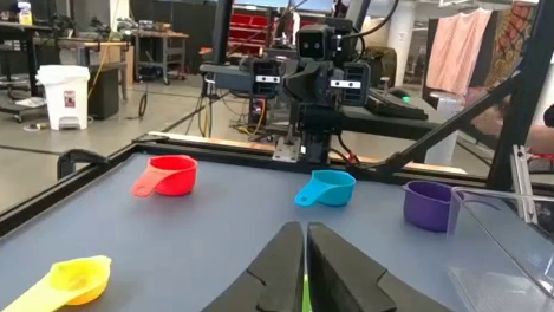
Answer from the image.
Distance of pixel 139,54 from the lens?
A: 18.6 feet B: 28.0 feet
A: 18.6 feet
How far does pixel 538,288 sit from pixel 139,54?
A: 80.0 feet B: 19.5 feet C: 31.3 feet D: 50.0 feet
B: 19.5 feet
What's the extra depth of pixel 191,96 beyond pixel 220,216?
A: 16.6 feet B: 24.5 feet
A: 16.6 feet
What's the z-distance of pixel 95,116 from the camera?
A: 7.0 feet B: 13.8 feet C: 27.0 feet D: 52.8 feet
B: 13.8 feet
